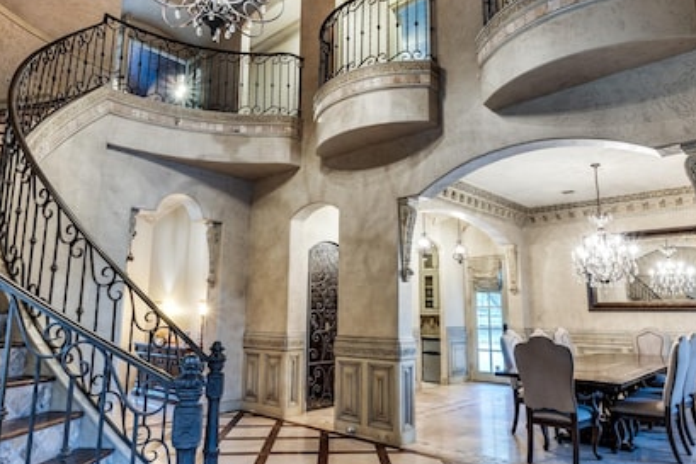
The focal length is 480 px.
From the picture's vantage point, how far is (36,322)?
2.62m

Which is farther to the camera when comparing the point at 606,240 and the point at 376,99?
the point at 606,240

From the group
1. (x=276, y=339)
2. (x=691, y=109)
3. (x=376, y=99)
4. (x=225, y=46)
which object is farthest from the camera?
(x=225, y=46)

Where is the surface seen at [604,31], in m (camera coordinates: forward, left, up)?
(3.24, -1.73, 1.35)

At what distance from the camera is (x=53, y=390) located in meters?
2.56

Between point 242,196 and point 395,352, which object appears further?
point 242,196

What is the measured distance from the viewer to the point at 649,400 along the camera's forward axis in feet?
14.8

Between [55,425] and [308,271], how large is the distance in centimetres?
406

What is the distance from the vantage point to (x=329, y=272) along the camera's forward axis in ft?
21.6

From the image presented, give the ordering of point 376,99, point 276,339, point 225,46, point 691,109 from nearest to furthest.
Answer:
point 691,109 → point 376,99 → point 276,339 → point 225,46

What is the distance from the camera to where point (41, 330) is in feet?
8.92

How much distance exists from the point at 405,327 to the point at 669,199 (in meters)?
5.13

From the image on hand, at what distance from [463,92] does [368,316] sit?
237 cm

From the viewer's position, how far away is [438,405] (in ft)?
21.5

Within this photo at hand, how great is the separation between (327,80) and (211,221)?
231cm

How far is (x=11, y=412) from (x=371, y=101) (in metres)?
3.64

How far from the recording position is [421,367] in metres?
8.81

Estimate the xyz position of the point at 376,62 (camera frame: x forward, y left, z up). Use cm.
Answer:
(478, -29, 169)

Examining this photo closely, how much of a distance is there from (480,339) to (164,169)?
633 centimetres

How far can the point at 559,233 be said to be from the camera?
823 centimetres

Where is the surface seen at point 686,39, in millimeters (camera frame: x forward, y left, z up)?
(3149, -2226, 1263)

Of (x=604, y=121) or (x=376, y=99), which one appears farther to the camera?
(x=376, y=99)

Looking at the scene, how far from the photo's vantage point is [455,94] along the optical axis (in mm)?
4508
